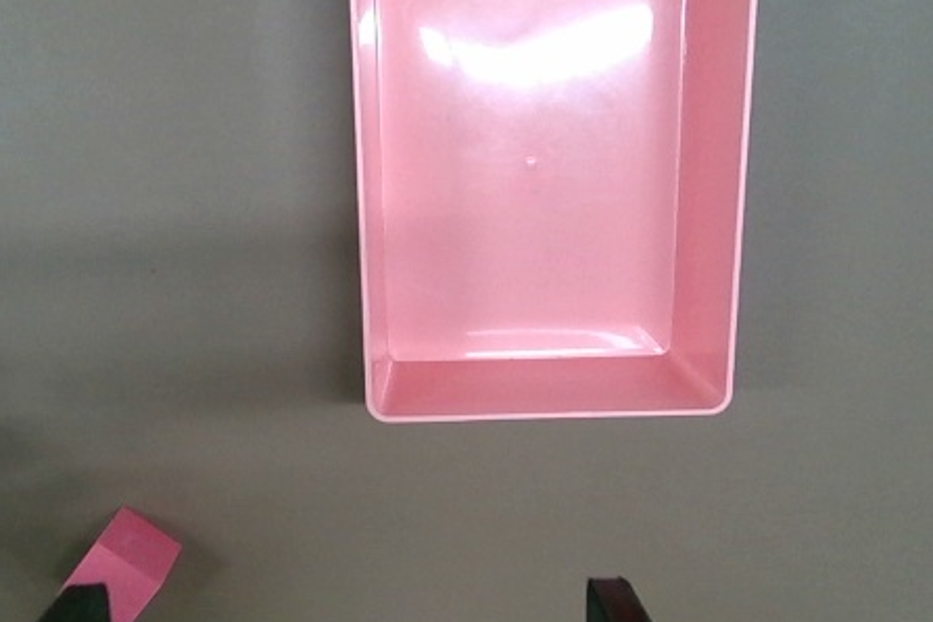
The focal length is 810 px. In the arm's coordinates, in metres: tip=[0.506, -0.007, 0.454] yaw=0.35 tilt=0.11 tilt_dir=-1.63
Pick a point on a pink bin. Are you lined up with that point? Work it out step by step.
Pink bin: at (556, 399)
Going straight down, the gripper lands at: (409, 246)
Gap right in the picture ≈ 0.102 m
Gap up in the picture ≈ -0.095 m
Picture right, in the arm's axes = (cos(yaw), sin(yaw)) = (cos(0.35), sin(0.35)) = (0.939, 0.343)
Picture up, in the arm's axes = (-sin(yaw), cos(yaw)) = (-0.343, 0.939)
Move = gap right × picture right + gap up × picture up = 0.102 × (0.939, 0.343) + (-0.095) × (-0.343, 0.939) = (0.128, -0.054) m
Target = tip + move = (0.506, -0.007) + (0.128, -0.054) = (0.634, -0.061) m
Length of the move = √(0.128² + (-0.054)²) = 0.139 m
Lined up (within 0.02 m)? 0.139 ≥ 0.02, so no
